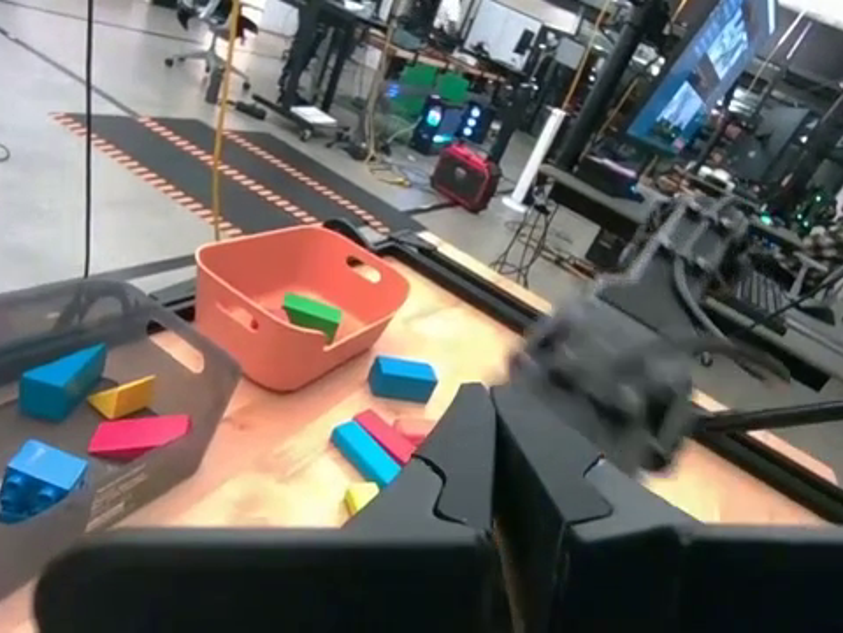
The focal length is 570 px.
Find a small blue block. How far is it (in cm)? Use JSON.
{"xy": [403, 378], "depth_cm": 55.0}
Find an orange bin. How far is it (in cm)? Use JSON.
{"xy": [302, 261], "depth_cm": 62.7}
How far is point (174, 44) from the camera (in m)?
4.523
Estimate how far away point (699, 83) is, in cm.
126.5
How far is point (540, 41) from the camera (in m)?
4.832
